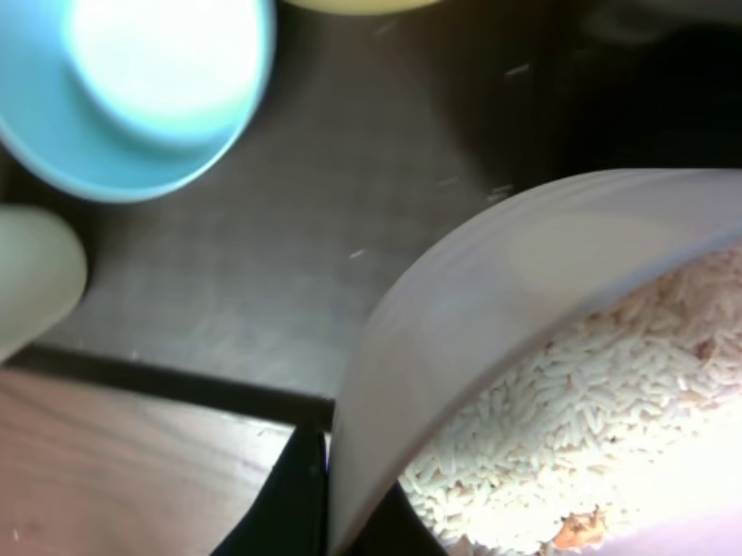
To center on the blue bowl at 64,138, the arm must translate left.
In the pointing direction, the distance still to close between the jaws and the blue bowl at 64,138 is 15.1 centimetres.
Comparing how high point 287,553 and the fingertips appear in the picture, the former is lower.
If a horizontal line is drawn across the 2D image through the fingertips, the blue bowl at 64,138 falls above it.
